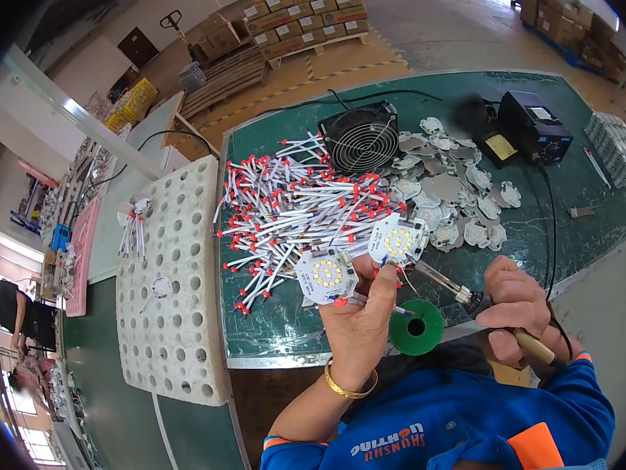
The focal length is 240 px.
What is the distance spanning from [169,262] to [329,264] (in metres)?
0.423

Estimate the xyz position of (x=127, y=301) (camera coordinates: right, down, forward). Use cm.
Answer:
(-48.1, 16.5, 46.3)

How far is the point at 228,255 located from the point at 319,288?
32.0 centimetres

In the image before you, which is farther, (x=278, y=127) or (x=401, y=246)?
(x=278, y=127)

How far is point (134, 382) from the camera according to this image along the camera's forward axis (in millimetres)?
390

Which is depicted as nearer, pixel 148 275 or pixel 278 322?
pixel 278 322

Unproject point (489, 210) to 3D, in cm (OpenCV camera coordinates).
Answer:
(29.2, -4.3, 31.7)

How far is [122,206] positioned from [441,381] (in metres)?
0.839

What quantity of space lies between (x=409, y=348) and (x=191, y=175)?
577mm

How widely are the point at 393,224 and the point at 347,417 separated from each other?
36.9cm

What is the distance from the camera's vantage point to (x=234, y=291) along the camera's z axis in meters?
0.425

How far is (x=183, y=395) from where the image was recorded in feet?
1.149

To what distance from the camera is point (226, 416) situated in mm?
349

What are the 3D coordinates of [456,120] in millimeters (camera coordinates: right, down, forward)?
(286, -234, 381)

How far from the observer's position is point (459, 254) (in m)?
0.324

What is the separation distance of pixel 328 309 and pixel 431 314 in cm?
14.1

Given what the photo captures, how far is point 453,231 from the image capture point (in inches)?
12.95

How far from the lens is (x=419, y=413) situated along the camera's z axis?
211 mm

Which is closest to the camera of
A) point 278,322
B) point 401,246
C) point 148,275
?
point 401,246

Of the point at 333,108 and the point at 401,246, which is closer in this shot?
the point at 401,246

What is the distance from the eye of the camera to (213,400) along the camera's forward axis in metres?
0.331

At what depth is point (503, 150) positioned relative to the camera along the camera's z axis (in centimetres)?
32.8

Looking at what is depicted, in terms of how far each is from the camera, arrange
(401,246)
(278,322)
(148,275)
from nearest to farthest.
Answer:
(401,246), (278,322), (148,275)
